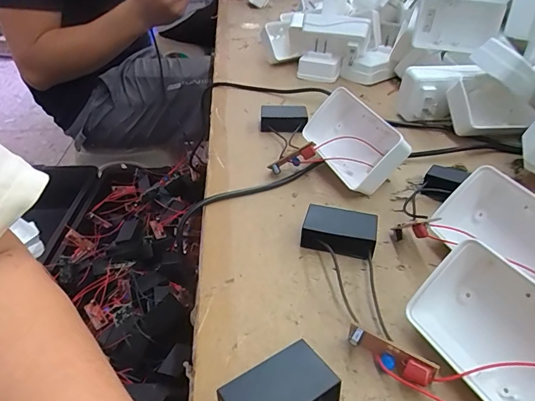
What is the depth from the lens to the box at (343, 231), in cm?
27.2
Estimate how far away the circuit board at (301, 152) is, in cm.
34.1
